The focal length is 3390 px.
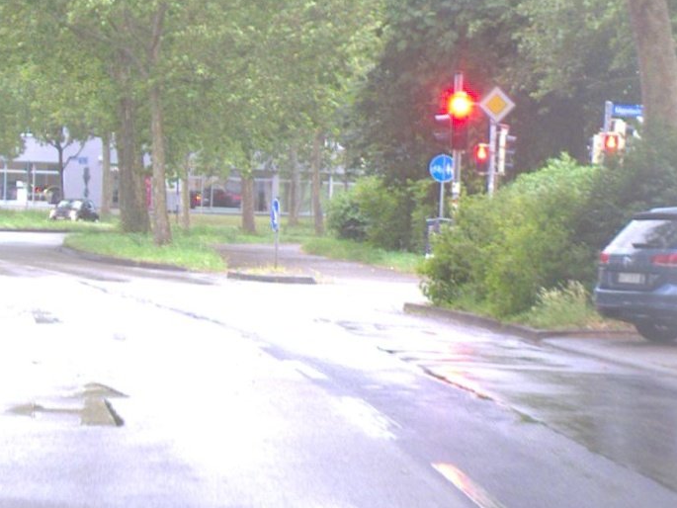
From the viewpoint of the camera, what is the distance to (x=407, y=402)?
23.0 metres

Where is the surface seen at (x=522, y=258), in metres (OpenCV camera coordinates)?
(2.18, 0.06, 40.29)

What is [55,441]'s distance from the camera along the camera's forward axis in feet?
62.6

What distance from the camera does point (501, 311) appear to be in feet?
141

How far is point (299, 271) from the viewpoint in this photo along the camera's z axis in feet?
207

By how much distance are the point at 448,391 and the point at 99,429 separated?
5.37m

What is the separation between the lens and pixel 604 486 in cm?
1700

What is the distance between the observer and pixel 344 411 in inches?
859

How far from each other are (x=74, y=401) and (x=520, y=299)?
18.1 meters

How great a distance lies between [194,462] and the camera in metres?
17.7

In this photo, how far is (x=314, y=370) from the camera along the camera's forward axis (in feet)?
87.4

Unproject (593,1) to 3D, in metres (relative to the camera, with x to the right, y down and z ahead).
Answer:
(6.00, -5.90, 79.76)

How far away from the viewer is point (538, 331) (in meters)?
38.7

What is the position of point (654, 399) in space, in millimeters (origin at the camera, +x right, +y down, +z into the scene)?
(3298, 1507, 35424)

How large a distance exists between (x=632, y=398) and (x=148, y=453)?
57.2 ft

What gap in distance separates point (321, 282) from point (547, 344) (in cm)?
2617
